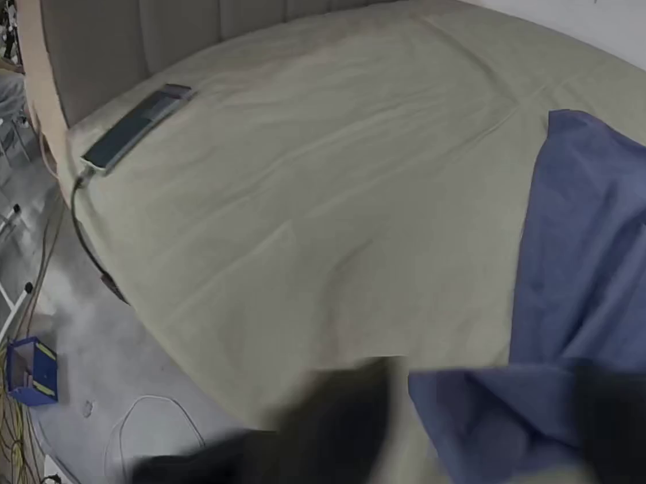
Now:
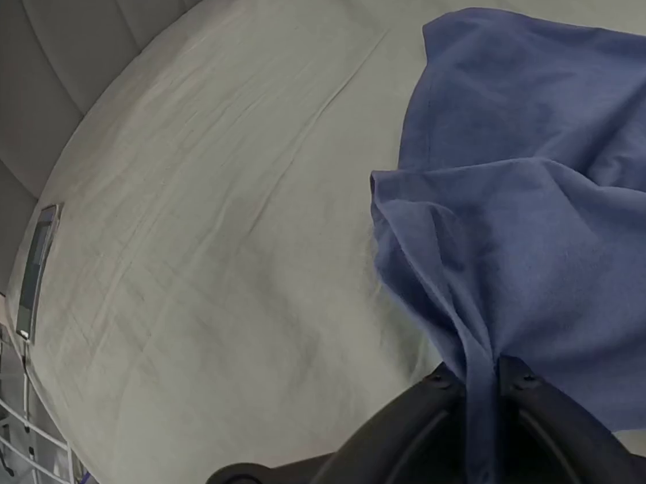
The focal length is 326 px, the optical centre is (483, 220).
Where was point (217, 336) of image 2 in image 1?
[392, 234]
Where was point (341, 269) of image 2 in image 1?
[497, 226]
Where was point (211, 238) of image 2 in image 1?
[393, 176]
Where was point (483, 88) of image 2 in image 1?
[584, 163]
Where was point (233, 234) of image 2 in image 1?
[414, 181]
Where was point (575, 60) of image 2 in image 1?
[637, 166]
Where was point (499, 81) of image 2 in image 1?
[593, 163]
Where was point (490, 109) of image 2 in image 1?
[588, 176]
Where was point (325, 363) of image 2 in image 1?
[481, 272]
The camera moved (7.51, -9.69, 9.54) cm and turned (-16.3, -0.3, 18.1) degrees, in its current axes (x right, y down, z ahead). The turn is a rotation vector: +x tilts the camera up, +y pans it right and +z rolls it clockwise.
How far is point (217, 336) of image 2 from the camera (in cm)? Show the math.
In image 1: (392, 234)
Lens distortion: too large to triangulate
Depth by eye ≈ 13.0 cm
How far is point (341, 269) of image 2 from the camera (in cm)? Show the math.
In image 1: (497, 226)
Lens distortion: too large to triangulate
Depth by eye ≈ 15.7 cm
